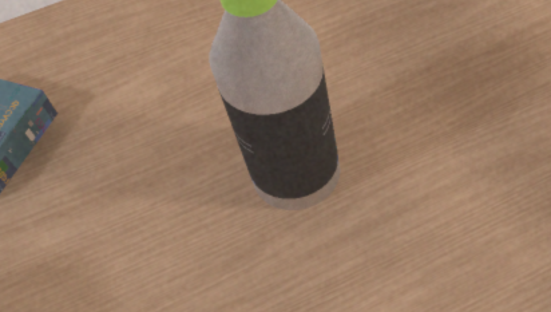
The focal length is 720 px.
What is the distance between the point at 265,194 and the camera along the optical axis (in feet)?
1.621

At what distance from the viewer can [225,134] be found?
0.545m

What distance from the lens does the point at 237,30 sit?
0.386m

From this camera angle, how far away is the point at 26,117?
55.2 centimetres

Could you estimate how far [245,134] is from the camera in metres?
0.439

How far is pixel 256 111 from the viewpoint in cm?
41.2

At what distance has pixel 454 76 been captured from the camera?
54.2 cm

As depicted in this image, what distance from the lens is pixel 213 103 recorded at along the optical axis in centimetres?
56.4

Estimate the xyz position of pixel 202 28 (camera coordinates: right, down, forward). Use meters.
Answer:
(-0.057, -0.103, 0.612)

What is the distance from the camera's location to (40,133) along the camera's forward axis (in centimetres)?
56.9

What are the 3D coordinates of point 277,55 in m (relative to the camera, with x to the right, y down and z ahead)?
(0.002, -0.053, 0.390)
